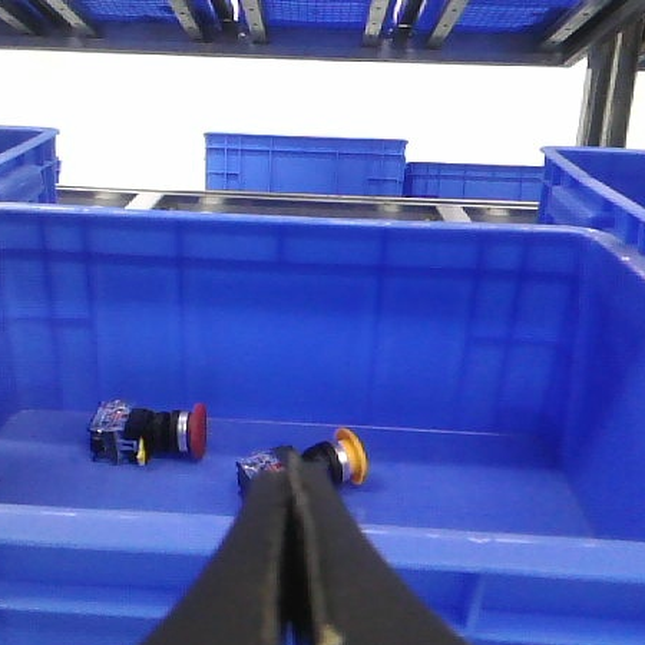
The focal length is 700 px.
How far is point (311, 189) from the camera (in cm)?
151.1
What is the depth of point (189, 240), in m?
0.480
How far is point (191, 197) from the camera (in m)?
1.148
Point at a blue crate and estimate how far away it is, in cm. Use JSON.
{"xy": [244, 164], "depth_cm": 150.4}
